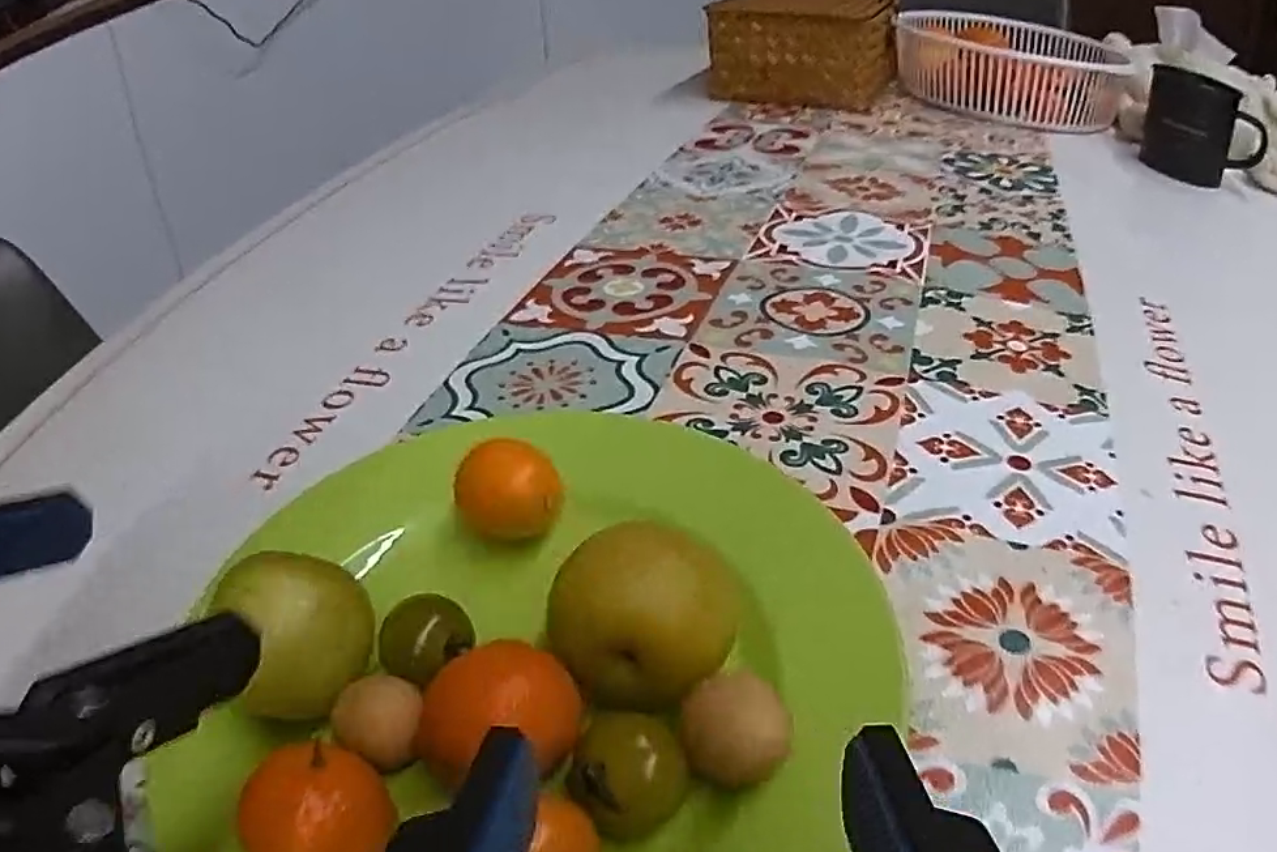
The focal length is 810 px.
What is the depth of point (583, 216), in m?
0.483
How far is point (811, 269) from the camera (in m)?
0.413
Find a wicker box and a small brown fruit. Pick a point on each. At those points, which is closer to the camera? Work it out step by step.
Wicker box: pixel (799, 46), depth: about 62.8 cm
Small brown fruit: pixel (738, 725), depth: about 18.4 cm
Comparison: 18.4 < 62.8
Answer: small brown fruit
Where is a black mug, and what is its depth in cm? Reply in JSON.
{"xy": [1195, 128], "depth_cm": 52.5}
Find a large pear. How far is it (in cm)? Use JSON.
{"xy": [643, 595], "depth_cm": 19.3}
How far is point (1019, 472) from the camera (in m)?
0.290
